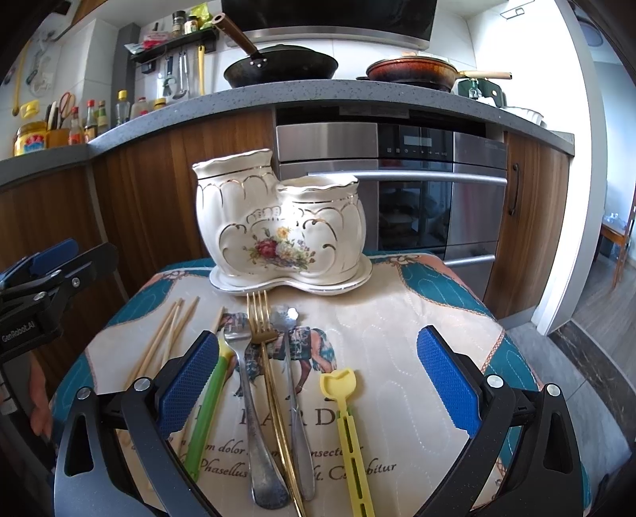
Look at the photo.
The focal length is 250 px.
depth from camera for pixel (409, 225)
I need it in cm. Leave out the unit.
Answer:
52.2
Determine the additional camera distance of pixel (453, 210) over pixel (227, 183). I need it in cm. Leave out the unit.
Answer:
31.6
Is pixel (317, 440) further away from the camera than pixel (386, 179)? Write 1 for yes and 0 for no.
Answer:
0
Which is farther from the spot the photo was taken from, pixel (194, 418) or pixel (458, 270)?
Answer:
pixel (458, 270)
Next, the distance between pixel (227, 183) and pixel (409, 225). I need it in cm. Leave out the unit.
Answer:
43.3
